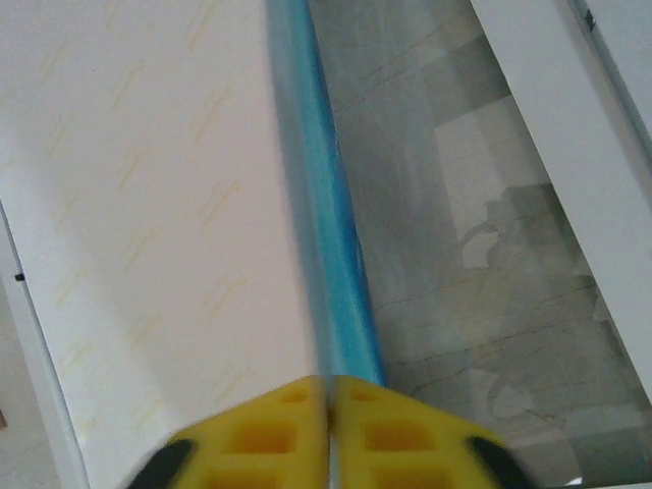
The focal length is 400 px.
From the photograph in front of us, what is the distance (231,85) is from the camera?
0.193 meters

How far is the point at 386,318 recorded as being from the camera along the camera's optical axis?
179 millimetres

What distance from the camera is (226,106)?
7.68 inches

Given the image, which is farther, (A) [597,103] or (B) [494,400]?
(B) [494,400]

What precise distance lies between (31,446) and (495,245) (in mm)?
341

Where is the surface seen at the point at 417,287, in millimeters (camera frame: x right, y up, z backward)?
(41, -18, -173)

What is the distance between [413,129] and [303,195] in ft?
0.184

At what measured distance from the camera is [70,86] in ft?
0.766

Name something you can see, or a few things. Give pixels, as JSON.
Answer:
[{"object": "clear pane", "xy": [489, 307]}]

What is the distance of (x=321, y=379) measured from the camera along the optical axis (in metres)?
0.087

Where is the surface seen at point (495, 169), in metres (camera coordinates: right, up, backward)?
(0.069, 0.030, -0.158)

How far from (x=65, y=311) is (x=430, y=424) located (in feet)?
0.817

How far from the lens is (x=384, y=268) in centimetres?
17.8

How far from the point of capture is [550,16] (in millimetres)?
139

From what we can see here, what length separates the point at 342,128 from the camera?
18.2 centimetres

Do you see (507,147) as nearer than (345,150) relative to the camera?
Yes

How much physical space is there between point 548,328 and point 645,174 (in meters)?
0.063

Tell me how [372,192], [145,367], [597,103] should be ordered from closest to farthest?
[597,103] → [372,192] → [145,367]
